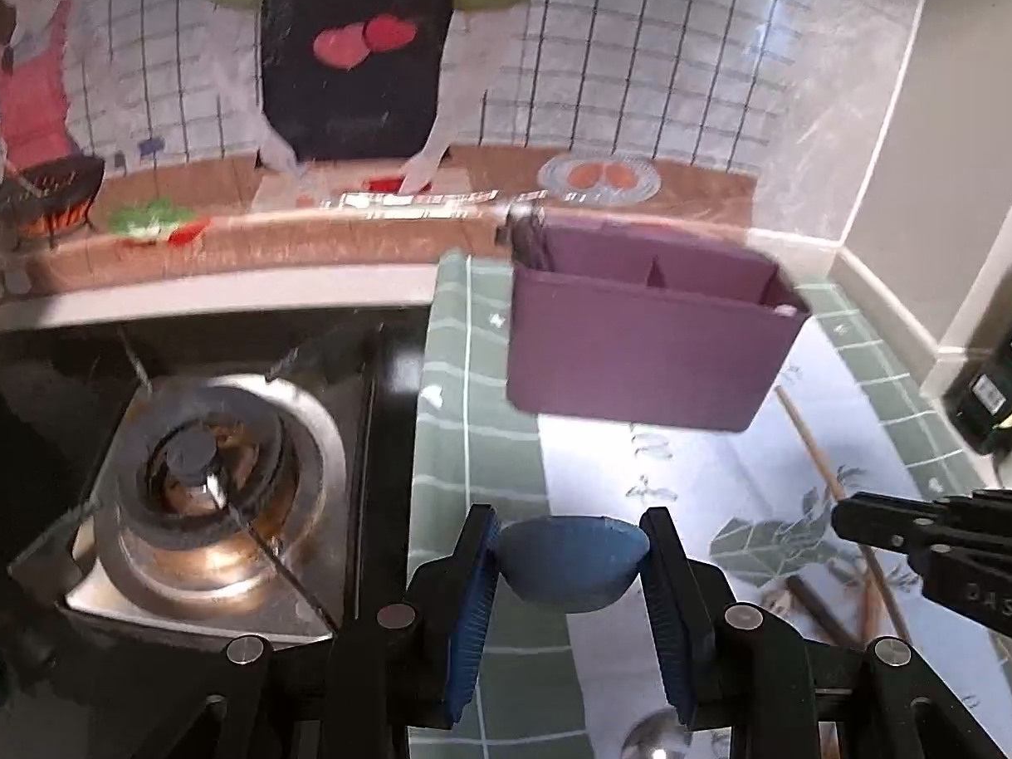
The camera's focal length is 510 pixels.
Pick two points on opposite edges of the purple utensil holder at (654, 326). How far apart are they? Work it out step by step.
Real size ≈ 13.6 cm
Edges: (647, 423), (667, 230)
Size in pixels = sqrt((667 - 647)^2 + (423 - 230)^2) = 194 px
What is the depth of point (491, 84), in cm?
37.4
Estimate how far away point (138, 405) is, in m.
0.276
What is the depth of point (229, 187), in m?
0.377
